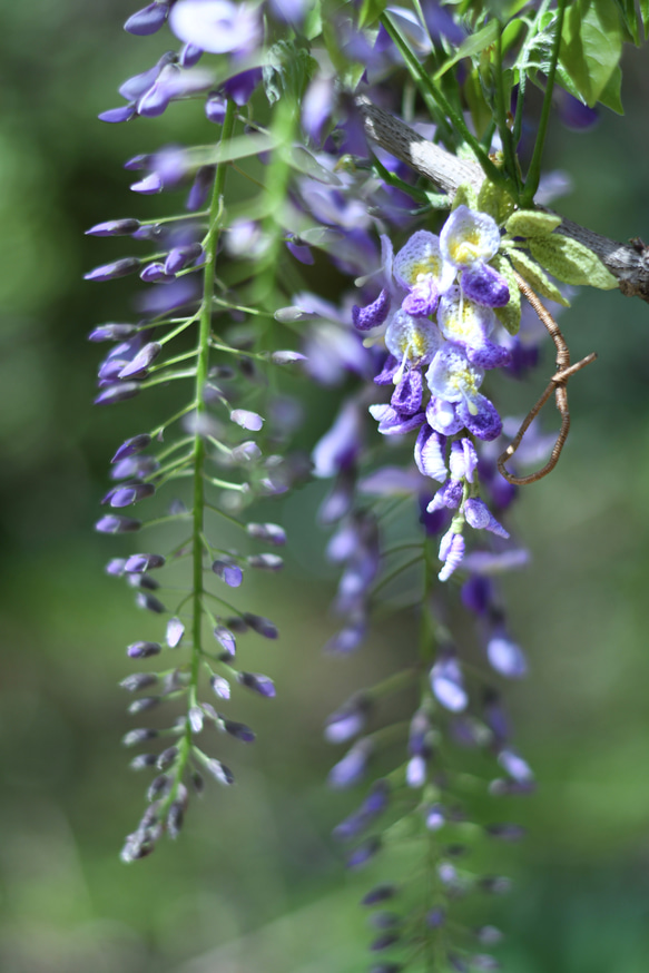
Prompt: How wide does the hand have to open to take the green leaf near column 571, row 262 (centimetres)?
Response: 1.0 centimetres

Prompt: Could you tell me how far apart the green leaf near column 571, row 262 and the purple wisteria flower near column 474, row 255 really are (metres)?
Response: 0.025 metres

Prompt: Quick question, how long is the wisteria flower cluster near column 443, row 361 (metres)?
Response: 0.087 metres

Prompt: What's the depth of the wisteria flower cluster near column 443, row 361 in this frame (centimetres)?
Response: 27.9 centimetres

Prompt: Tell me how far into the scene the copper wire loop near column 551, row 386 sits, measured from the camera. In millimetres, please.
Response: 296 millimetres

